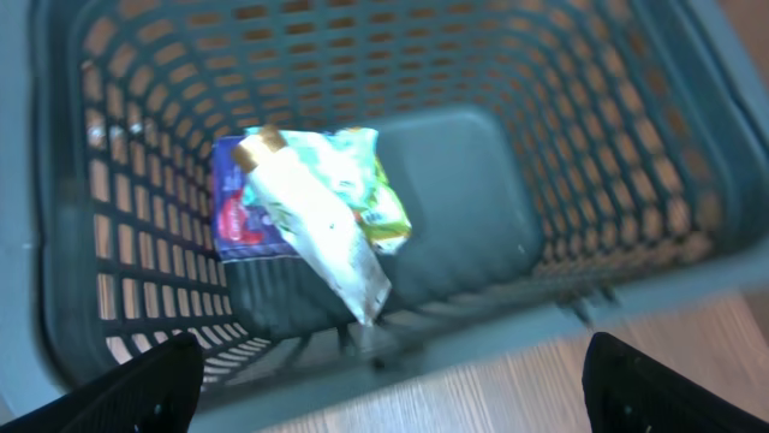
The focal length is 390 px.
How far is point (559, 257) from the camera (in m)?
0.424
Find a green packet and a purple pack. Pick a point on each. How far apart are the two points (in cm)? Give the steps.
Green packet: at (338, 155), depth ≈ 38.4 cm
Purple pack: at (246, 235), depth ≈ 37.8 cm
Gap in the image plane ≈ 11.7 cm
Depth gap = 38.4 − 37.8 = 0.6 cm
Straight-line distance = √(gap in the image plane² + depth gap²) = √(11.7² + 0.6²) = 11.7 cm
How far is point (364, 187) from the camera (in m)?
0.391
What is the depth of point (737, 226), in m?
0.245
